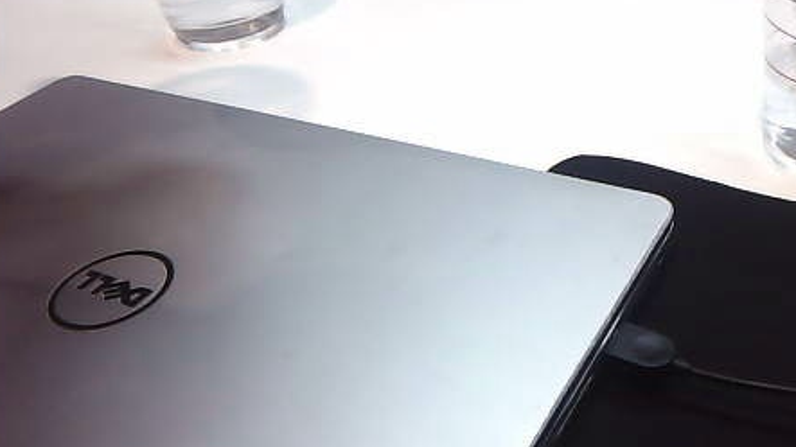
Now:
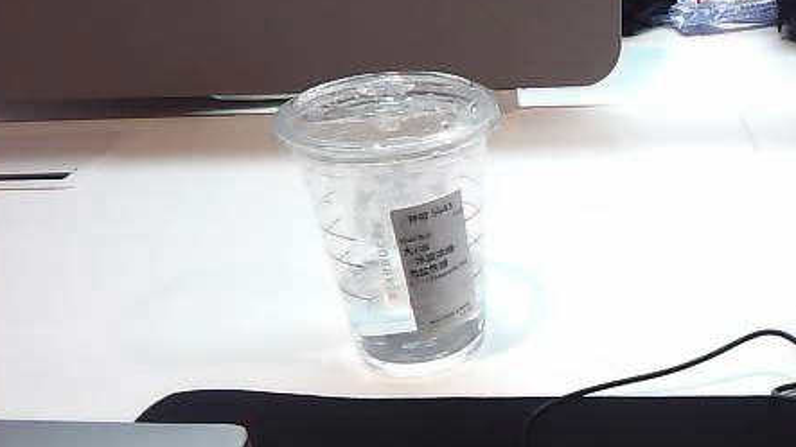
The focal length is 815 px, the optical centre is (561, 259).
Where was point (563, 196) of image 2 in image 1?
out of view
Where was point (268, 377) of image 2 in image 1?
[666, 157]
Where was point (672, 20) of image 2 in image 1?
out of view
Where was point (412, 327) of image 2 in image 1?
out of view
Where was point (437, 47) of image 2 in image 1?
out of view
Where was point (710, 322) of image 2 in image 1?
out of view
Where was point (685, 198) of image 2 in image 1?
out of view
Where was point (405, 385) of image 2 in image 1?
out of view
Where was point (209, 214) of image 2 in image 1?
out of view
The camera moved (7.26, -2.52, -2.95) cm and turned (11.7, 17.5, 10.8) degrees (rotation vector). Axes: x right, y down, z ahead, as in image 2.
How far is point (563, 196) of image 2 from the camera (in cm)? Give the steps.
Same point in image 1: out of view, so can't triangulate
Depth by eye ≈ 56.0 cm
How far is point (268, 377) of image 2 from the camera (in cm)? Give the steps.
Same point in image 1: (666, 157)
Lens distortion: small
With the camera's turn undone = (666, 157) rotated by (-11.7, -17.5, -10.8) degrees = (410, 330)
Disparity in x = 410 - 268 = 142 px
Pixels from centre = 410 - 561 = -151 px
Depth = (focal length · move right - pixels from centre · move ahead) / disparity = (815 · 7.26 - (-151) · (-2.95)) / 142 = (5916.9 - 445.45) / 142 = 5471.45 / 142 = 38.5 cm
